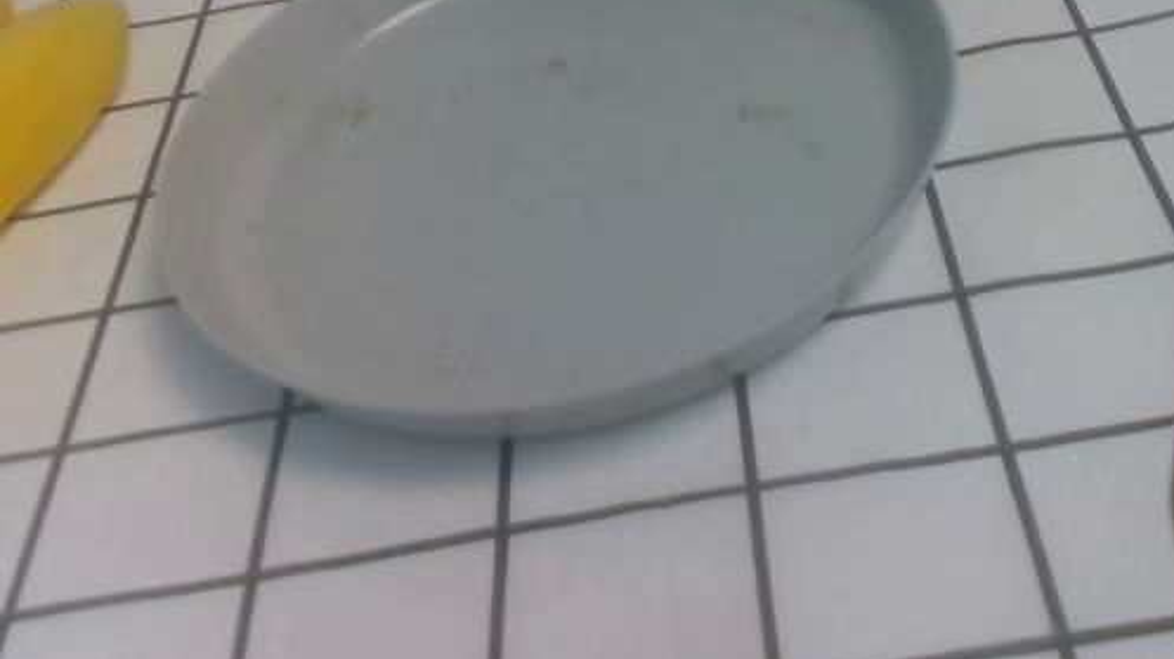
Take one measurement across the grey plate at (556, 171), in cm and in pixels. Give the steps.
Actual size ≈ 18.8 cm
Opposite edges: (159, 268), (956, 56)
Size in the image = √((956 − 159)² + (268 − 56)²) = 825 px
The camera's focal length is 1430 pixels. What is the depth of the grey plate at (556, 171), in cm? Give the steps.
Distance from the camera = focal length × actual size ÷ size in the image = 1430 × 18.8 ÷ 825 = 32.6 cm
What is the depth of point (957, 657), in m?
0.243
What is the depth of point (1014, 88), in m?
0.352
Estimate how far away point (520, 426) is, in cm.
28.0
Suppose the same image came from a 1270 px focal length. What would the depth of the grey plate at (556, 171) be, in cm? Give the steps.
Distance from the camera = focal length × actual size ÷ size in the image = 1270 × 18.8 ÷ 825 = 28.9 cm
